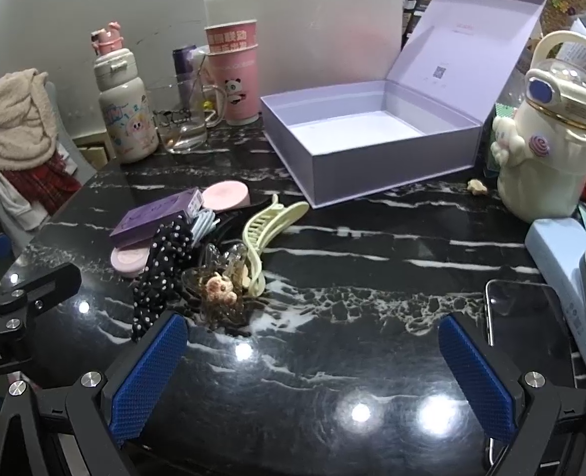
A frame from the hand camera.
The range from the camera to the pink round compact at x=128, y=261 is twenty-five centimetres.
Between the surface at x=557, y=264 and the purple box at x=155, y=216, the lens is nearest to the surface at x=557, y=264.
In this photo, of the black marble table at x=369, y=261 and the surface at x=139, y=368, the more distant one is the black marble table at x=369, y=261.
Straight-line distance, the polka-dot scrunchie at x=160, y=276 to the cream kettle bottle at x=548, y=142: thirty-three centimetres.
Of the cream kettle bottle at x=548, y=142 and the surface at x=233, y=451, the one in front from the camera's view is the surface at x=233, y=451.
Straight-line distance, the black marble table at x=369, y=261 to the purple box at x=155, y=216: nineteen centimetres.
Checking the surface at x=119, y=57 against the polka-dot scrunchie at x=160, y=276, the one with less depth is the polka-dot scrunchie at x=160, y=276.
Between the surface at x=371, y=15 and the surface at x=385, y=439, the nearer to the camera turns out to be the surface at x=385, y=439.
